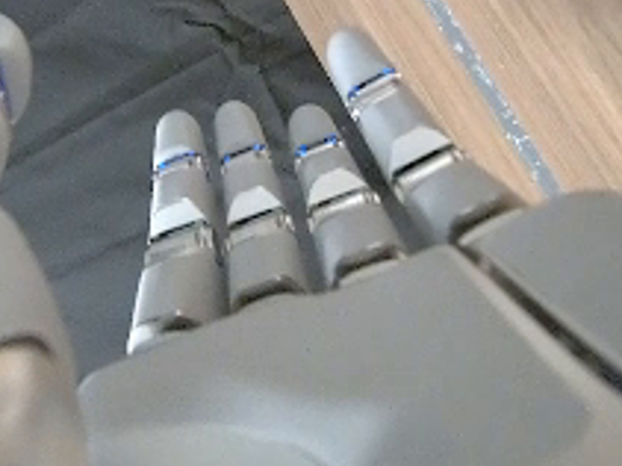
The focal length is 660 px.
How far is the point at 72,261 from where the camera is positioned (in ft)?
1.90

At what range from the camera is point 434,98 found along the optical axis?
1.216 ft

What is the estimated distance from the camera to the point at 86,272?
582 mm

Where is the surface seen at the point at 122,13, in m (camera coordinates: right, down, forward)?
(-0.175, -0.186, 0.569)

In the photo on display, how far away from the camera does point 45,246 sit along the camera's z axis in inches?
22.75

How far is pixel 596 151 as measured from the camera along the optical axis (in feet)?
0.84

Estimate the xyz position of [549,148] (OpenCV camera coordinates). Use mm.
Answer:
(93, -33, 285)

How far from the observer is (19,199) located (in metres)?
0.57

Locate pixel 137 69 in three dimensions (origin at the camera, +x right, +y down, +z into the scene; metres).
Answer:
(-0.161, -0.138, 0.573)

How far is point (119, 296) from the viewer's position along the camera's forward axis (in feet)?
1.92

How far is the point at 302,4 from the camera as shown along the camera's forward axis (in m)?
0.52

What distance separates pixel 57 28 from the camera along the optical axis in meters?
0.57
